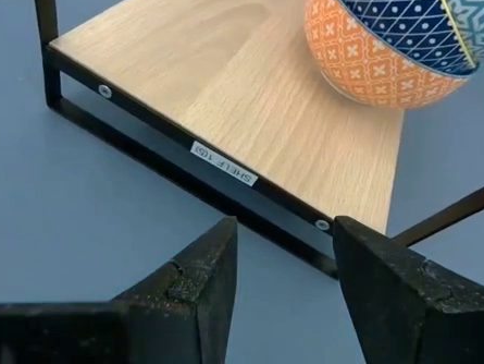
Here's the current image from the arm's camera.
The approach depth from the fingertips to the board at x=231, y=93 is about 10.8 centimeters.
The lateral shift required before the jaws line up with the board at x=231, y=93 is 2.4 centimeters left.
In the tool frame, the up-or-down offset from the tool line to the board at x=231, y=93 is 2.9 centimeters up.
